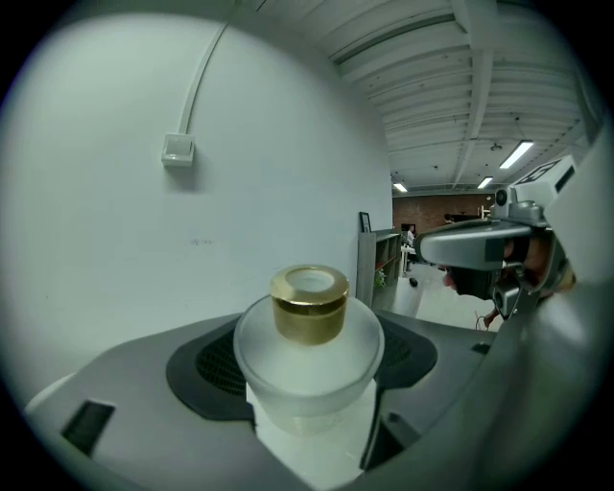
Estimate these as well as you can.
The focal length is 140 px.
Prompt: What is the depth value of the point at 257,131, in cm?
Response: 44.5

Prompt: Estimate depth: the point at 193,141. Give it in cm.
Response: 28.1

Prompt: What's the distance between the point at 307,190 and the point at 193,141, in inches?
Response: 18.7

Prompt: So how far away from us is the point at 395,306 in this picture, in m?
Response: 0.976

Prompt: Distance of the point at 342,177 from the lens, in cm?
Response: 82.2

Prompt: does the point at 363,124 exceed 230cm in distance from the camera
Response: no

